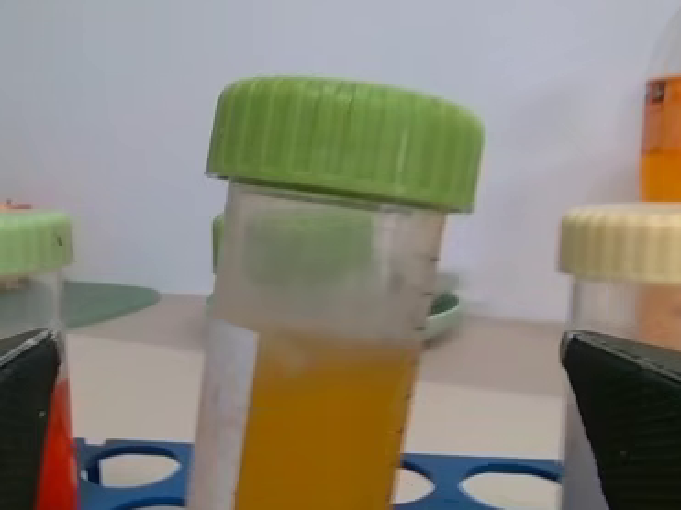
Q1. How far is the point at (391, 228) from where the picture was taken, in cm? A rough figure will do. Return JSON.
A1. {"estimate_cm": 9}

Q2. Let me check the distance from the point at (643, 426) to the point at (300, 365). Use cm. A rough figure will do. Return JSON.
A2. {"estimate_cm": 4}

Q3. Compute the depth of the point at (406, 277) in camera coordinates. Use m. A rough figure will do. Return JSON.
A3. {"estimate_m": 0.09}

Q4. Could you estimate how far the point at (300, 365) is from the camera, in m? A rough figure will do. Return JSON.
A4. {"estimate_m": 0.09}

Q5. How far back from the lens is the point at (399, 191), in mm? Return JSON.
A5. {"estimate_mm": 88}

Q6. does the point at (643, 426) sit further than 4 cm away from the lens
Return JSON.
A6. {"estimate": true}

